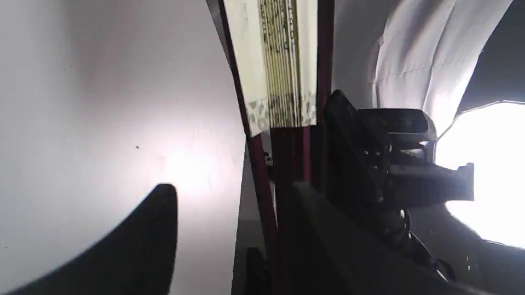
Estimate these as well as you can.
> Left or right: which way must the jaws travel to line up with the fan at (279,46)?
right
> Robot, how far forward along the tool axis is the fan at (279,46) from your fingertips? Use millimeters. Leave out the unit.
123
